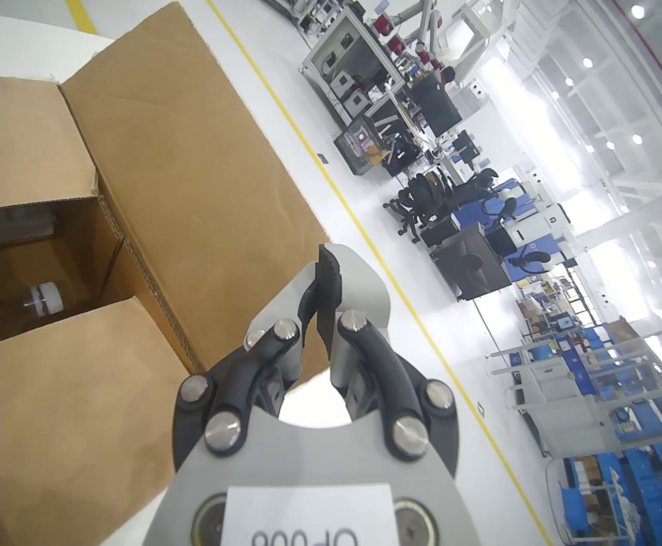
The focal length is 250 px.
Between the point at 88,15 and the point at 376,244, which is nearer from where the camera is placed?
the point at 88,15

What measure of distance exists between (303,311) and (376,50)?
357.2 cm

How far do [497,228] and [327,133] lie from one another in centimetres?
230.4

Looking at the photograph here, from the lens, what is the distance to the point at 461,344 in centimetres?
257.9

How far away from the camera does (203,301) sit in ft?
0.580

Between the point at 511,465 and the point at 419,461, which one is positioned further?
the point at 511,465

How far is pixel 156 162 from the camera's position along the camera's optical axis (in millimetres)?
182

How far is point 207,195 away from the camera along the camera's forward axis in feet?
0.591

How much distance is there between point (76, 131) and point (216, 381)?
0.786ft

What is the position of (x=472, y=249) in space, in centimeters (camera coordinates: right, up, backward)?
(182.5, 19.0, -286.2)

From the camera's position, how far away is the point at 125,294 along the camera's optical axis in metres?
0.204

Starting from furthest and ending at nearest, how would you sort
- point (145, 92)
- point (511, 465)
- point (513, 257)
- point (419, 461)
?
point (513, 257) > point (511, 465) > point (145, 92) > point (419, 461)

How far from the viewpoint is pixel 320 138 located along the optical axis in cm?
249.2

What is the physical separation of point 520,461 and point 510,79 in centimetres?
614.9

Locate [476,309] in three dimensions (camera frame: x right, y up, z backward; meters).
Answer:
(2.321, -0.649, -3.548)

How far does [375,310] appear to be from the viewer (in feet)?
0.305

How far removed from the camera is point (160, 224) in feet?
0.590

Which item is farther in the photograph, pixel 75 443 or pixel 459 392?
pixel 459 392

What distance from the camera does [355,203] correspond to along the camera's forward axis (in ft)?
7.655

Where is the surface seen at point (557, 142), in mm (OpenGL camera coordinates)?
(4368, 2235, -4084)

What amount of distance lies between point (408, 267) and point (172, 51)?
8.384ft

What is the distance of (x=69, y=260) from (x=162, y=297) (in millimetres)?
181

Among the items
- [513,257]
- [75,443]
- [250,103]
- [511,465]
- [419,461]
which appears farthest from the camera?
[513,257]
